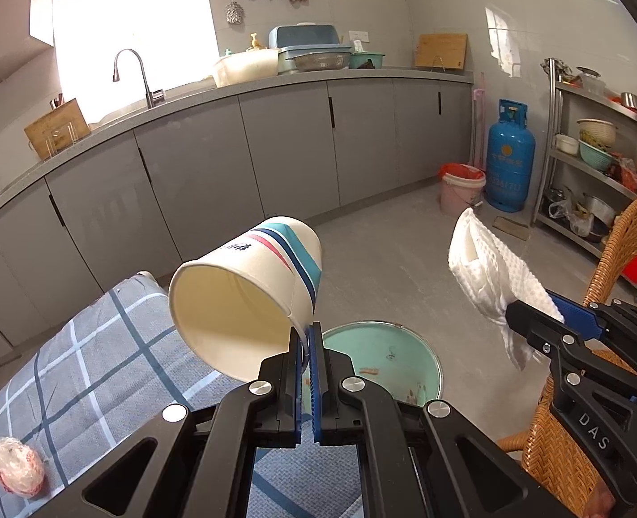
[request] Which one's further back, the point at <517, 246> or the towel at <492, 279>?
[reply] point at <517, 246>
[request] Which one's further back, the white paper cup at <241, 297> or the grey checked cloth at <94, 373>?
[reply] grey checked cloth
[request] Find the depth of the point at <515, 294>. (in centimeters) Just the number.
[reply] 12.6
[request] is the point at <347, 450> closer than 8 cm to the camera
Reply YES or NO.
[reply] NO
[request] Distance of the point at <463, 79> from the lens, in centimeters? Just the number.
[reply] 138.1
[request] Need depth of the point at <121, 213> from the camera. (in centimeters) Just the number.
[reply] 88.7
